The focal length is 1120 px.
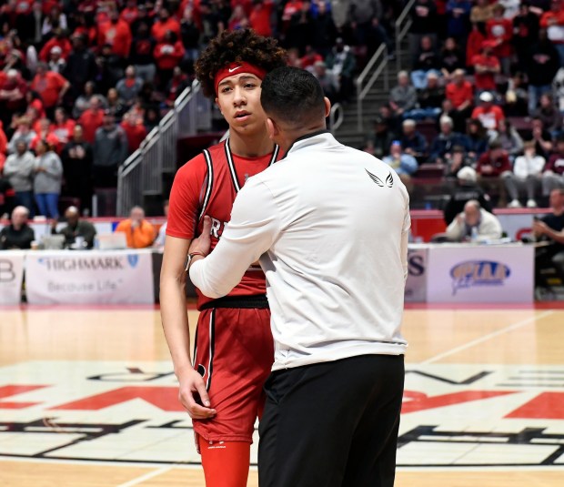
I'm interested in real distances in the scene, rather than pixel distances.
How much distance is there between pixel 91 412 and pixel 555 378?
13.0 ft

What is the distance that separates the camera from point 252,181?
3307 millimetres

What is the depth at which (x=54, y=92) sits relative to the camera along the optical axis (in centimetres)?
2611

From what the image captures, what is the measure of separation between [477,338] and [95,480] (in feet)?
22.3

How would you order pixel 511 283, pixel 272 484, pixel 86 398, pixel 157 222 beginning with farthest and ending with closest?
1. pixel 157 222
2. pixel 511 283
3. pixel 86 398
4. pixel 272 484

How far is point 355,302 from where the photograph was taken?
10.5ft

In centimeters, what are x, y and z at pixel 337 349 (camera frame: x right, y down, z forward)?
(16, 30, 318)

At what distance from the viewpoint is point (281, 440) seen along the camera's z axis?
3211 millimetres

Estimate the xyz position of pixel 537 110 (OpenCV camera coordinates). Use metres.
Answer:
(4.84, -2.52, 21.28)

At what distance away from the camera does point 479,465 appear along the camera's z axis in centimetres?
659

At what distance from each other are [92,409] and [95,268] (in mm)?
9437

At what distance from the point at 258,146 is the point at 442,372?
20.7ft

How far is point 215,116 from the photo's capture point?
79.3ft

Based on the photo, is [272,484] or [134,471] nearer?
[272,484]

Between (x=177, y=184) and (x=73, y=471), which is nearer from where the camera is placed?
(x=177, y=184)

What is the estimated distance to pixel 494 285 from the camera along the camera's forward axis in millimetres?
16375

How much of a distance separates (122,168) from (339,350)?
19821 mm

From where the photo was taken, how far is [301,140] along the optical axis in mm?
3344

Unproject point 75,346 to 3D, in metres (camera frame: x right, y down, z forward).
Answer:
(-2.34, 1.16, 12.70)

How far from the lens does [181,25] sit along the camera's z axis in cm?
2597

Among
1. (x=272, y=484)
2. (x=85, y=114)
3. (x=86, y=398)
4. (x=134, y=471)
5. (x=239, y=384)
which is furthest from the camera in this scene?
(x=85, y=114)

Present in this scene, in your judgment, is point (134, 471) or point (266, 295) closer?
point (266, 295)

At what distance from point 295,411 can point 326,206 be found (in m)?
0.59
